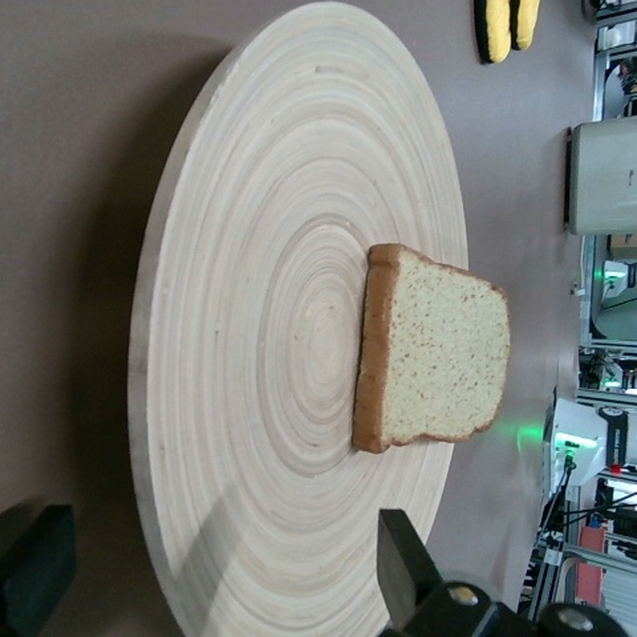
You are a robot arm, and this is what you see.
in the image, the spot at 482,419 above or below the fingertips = Above
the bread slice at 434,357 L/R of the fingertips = Right
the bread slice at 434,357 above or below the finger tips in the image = Above
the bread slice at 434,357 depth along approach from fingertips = 15 cm
